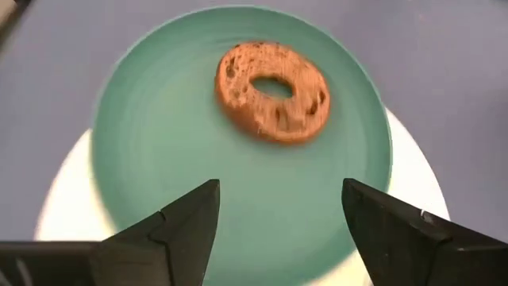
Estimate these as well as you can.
[request] Teleop here, how wide is the brown bagel so I can set the jaws? Reply in plain English.
[reply] My estimate is 10.8 cm.
[request] Depth estimate for the brown bagel, please. Reply in plain English.
[reply] 23.9 cm from the camera.
